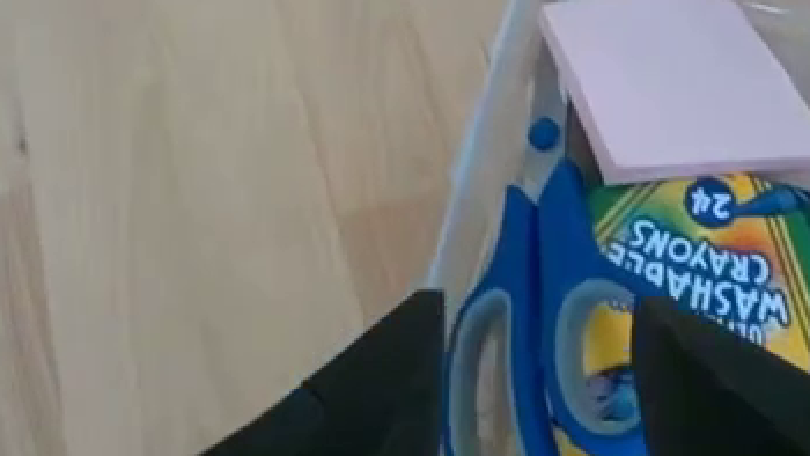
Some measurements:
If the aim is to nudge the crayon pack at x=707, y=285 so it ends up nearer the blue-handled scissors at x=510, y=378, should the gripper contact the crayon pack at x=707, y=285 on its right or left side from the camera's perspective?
right
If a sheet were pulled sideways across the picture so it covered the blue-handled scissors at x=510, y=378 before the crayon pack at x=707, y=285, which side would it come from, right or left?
left
